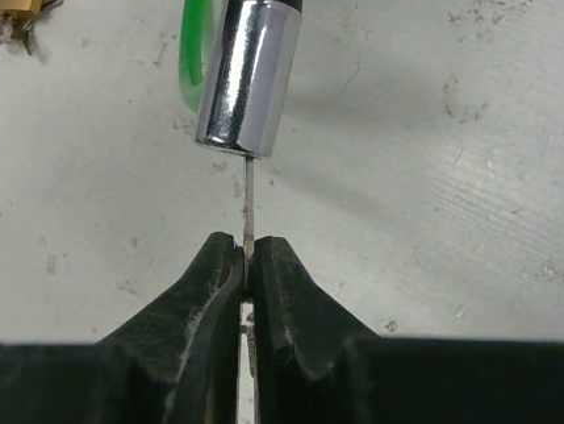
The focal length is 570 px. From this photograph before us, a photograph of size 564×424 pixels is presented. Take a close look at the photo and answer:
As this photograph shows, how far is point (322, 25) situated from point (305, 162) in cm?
7.6

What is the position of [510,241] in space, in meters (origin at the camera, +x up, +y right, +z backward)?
(-0.013, 0.102, -0.261)

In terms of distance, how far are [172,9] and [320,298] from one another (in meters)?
0.289

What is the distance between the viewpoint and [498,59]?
0.270 m

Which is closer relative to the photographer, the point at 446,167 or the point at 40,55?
the point at 446,167

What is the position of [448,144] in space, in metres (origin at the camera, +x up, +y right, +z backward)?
(0.033, 0.080, -0.275)

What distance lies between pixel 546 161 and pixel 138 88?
23.0 cm

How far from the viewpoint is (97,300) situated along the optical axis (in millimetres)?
337

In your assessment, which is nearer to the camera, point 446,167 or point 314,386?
point 314,386

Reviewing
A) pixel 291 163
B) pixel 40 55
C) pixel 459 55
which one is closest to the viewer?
pixel 459 55

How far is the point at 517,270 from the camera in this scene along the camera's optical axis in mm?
259

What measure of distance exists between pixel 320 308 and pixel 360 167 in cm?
20.0

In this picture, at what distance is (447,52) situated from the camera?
279 mm

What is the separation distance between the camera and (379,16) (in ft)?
0.964

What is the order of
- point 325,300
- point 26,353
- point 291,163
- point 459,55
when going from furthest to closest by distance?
1. point 291,163
2. point 459,55
3. point 325,300
4. point 26,353

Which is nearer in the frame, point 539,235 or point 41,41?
point 539,235

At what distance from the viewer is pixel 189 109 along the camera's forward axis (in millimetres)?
329

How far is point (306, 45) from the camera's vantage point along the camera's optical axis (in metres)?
0.307

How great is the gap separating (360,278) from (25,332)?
21.6 cm

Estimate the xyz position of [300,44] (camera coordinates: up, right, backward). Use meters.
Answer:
(0.092, 0.010, -0.309)

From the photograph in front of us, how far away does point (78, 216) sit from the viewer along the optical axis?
0.350 meters

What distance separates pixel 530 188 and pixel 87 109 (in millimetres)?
261

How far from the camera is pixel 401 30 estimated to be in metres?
0.289
